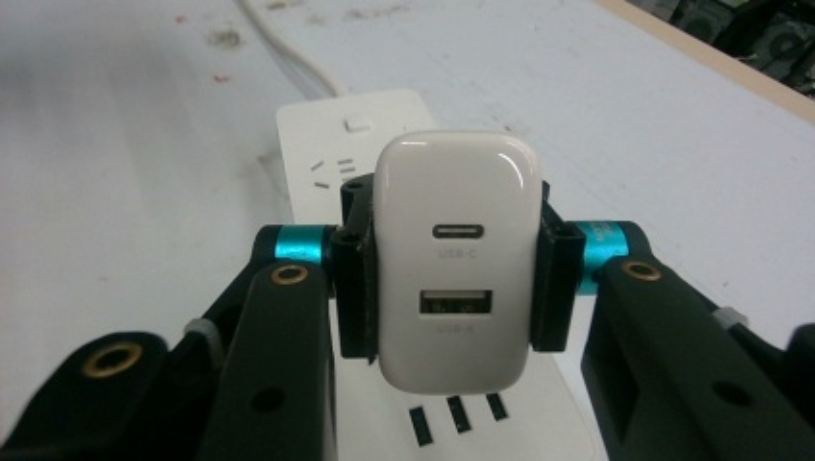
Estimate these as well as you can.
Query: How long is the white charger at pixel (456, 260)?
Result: 60 mm
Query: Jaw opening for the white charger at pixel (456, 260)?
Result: 34 mm
